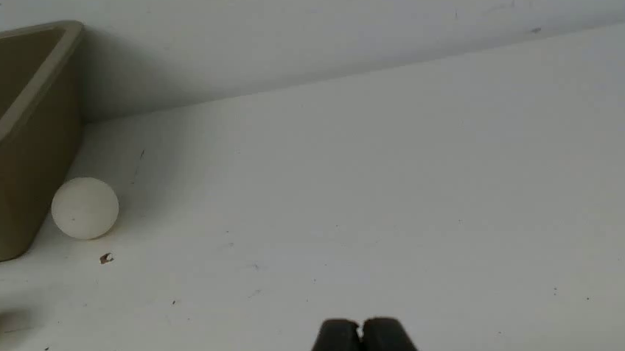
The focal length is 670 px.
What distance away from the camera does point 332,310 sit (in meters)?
0.349

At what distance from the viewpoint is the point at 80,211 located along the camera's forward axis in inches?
16.79

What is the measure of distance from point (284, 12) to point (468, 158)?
216 mm

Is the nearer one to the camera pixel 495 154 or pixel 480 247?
pixel 480 247

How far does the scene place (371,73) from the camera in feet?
1.920

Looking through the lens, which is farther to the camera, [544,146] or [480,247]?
[544,146]

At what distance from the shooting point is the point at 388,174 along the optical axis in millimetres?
447

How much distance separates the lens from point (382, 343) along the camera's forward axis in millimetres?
102

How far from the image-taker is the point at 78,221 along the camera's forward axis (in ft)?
1.402

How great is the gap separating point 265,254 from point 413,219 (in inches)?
3.61

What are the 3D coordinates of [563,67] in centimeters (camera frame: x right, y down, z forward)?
(19.9, -8.6, 52.8)

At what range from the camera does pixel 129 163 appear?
0.528 metres

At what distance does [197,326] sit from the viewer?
0.360 metres

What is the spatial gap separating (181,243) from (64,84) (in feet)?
0.587

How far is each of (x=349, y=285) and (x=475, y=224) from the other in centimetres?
8.4

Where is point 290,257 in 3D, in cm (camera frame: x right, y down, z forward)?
(-1.3, 4.8, 39.3)

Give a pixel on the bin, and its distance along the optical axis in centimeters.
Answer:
(35, 111), 45.3 centimeters

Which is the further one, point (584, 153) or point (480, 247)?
point (584, 153)
